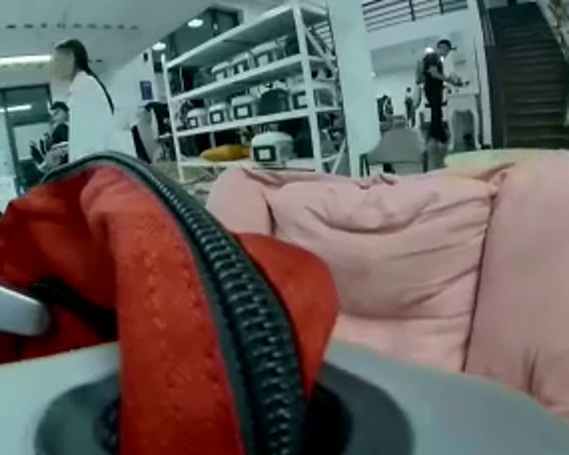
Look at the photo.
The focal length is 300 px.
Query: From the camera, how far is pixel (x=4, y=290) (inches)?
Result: Looks like 5 in.
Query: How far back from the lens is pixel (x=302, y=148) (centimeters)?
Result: Roughly 255 cm.
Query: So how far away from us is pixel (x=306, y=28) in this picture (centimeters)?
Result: Pixel (x=306, y=28) sits about 208 cm away.
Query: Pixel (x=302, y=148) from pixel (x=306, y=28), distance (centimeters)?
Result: Just about 99 cm.
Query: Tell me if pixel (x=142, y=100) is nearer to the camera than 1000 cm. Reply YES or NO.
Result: YES.
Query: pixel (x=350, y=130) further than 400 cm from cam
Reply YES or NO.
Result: NO.
